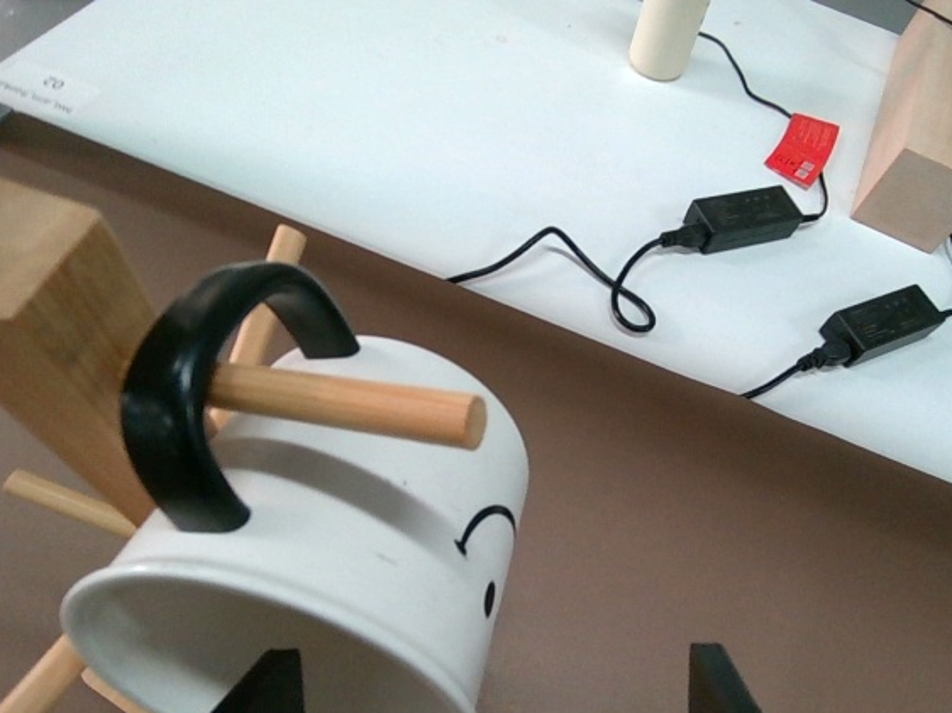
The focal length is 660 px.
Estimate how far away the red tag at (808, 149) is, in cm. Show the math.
Actual size ≈ 5.4 cm
Endpoints: (785, 135), (827, 161)
Size in pixels = √((827 - 785)² + (161 - 135)²) = 49 px
Distance = focal length × actual size / size in pixels = 660 × 5.4 / 49 = 72.7 cm
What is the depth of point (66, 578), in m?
0.383
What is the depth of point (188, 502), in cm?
11.9
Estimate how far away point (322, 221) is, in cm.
57.1
